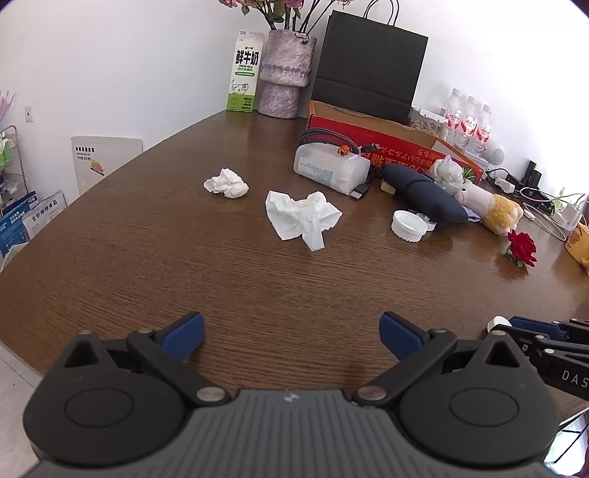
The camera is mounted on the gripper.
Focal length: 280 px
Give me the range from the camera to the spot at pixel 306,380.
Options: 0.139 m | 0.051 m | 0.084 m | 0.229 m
0.139 m
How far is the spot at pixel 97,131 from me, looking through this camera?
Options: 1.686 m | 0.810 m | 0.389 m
0.810 m
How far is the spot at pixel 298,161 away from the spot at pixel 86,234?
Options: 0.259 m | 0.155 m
0.259 m
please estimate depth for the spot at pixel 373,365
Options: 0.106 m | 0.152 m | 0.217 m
0.152 m
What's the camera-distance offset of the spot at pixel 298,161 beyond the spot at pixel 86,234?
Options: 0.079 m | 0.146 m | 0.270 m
0.146 m
